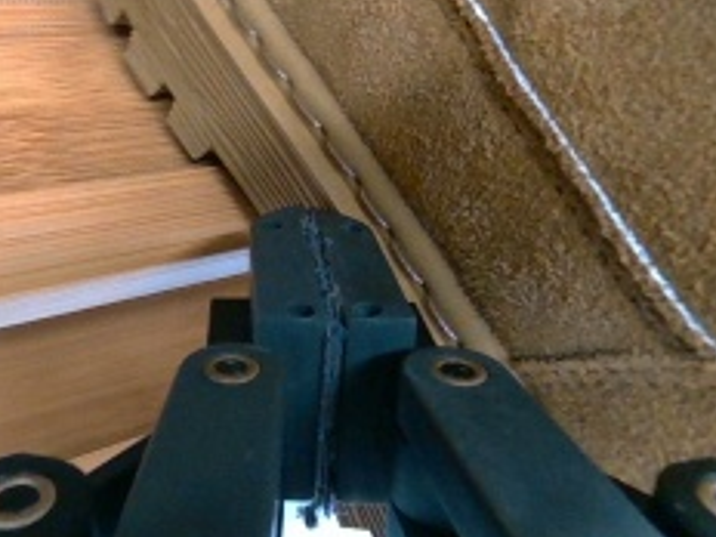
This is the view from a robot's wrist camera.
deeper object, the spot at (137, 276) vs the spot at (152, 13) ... spot at (152, 13)
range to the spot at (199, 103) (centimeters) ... 11.8
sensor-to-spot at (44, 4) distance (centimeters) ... 14.0
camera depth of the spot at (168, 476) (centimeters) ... 5.6
